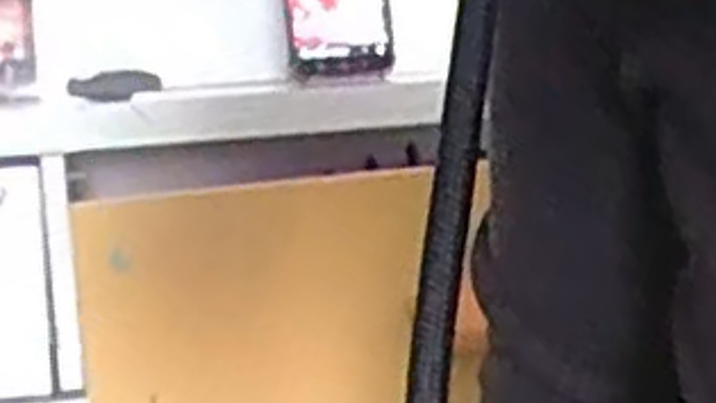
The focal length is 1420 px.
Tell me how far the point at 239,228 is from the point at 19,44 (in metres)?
0.560

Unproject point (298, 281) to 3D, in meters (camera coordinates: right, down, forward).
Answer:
(-0.026, 0.035, 0.624)

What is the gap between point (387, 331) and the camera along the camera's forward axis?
0.628m

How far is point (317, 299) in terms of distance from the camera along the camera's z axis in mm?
624

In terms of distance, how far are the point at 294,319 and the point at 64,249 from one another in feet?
0.742

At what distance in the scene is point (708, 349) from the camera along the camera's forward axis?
229 millimetres

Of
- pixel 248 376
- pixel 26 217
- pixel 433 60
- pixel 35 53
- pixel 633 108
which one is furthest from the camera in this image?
pixel 35 53

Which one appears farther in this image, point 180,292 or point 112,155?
point 112,155

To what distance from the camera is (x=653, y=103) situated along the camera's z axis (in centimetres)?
25.3

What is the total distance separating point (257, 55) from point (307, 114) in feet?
1.041

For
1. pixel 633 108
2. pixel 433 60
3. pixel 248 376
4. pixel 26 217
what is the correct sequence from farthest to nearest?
pixel 433 60 > pixel 26 217 > pixel 248 376 > pixel 633 108

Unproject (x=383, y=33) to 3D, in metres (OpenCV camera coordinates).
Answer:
(0.018, -0.120, 1.014)

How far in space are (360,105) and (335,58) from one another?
118mm

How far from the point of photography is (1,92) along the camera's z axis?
3.630ft

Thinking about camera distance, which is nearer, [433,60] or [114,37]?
[433,60]

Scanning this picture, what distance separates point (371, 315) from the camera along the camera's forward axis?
62.7 centimetres

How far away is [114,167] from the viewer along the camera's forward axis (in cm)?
79.6

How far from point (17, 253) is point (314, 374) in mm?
266

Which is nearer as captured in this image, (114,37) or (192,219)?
(192,219)

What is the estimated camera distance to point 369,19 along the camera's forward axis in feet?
3.316

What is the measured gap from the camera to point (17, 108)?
3.640 ft

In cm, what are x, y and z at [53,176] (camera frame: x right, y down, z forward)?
(-16.8, -1.4, 78.9)

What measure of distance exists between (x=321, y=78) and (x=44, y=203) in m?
0.273
